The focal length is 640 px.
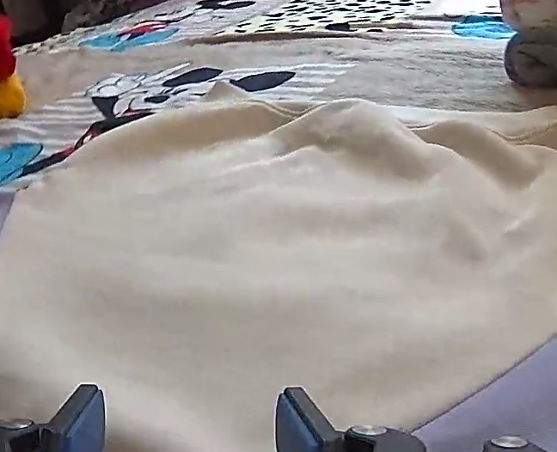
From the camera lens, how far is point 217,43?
0.78 m

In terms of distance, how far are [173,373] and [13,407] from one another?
6.1 centimetres

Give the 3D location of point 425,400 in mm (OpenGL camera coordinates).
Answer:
(49, -57, -203)

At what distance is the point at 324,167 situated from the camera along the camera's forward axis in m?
0.37

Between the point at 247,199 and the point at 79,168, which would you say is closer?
the point at 247,199

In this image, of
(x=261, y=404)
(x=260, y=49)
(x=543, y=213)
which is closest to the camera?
(x=261, y=404)

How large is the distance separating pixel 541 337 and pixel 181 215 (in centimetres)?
19.1

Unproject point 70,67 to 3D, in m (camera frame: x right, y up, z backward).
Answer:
(-0.272, 0.213, -0.803)

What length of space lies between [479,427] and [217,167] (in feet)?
0.81

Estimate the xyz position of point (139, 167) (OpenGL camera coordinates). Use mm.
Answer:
(-89, 38, -405)

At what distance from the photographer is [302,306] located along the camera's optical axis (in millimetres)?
255

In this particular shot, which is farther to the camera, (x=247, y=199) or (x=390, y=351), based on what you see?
(x=247, y=199)

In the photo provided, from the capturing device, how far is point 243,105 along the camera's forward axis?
0.45 m

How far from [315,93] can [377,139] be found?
16.1 centimetres

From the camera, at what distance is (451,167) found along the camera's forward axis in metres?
0.34

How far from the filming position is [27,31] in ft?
7.27

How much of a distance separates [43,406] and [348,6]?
848 mm

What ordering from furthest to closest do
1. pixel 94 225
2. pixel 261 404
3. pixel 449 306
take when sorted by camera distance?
pixel 94 225, pixel 449 306, pixel 261 404

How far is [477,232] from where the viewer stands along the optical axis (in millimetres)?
289

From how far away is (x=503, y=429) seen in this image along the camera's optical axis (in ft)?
0.61

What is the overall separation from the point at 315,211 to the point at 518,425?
0.527 ft

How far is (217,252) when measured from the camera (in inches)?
11.76

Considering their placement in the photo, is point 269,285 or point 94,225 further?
point 94,225
